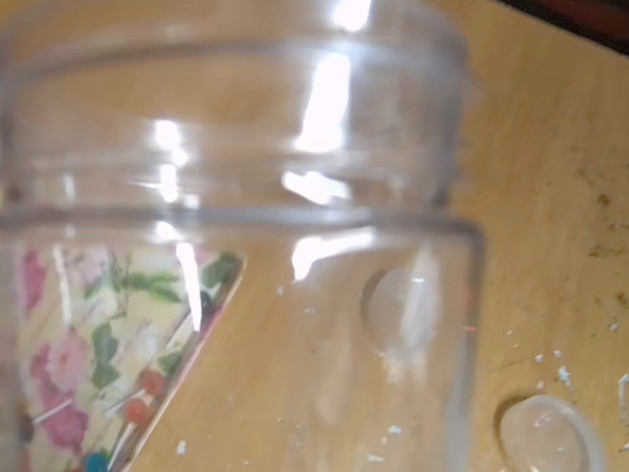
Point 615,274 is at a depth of 419 millimetres.
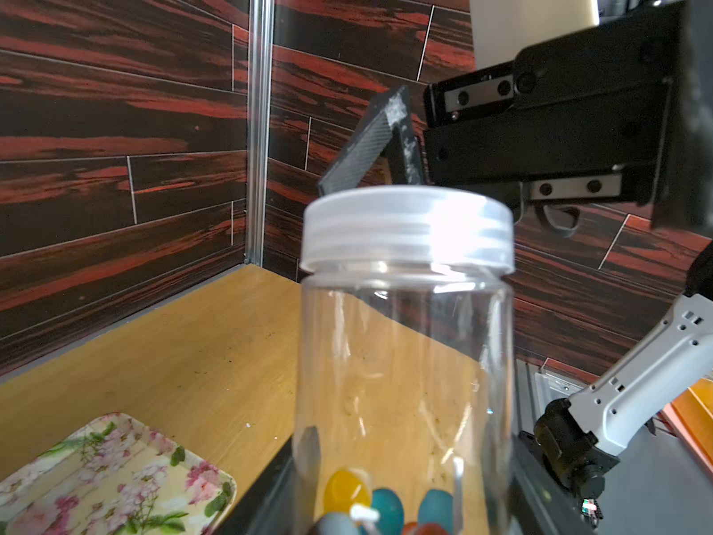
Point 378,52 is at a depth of 595 millimetres.
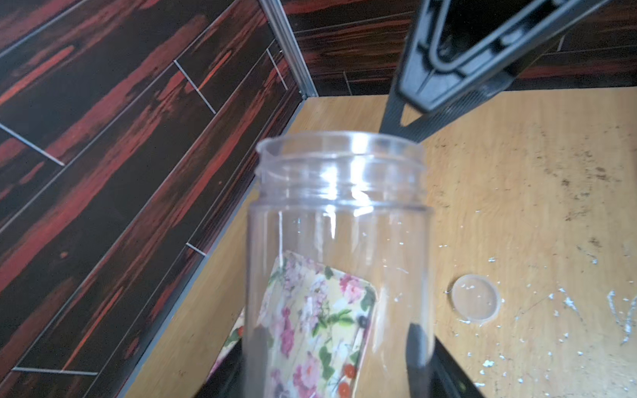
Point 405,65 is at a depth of 87 millimetres.
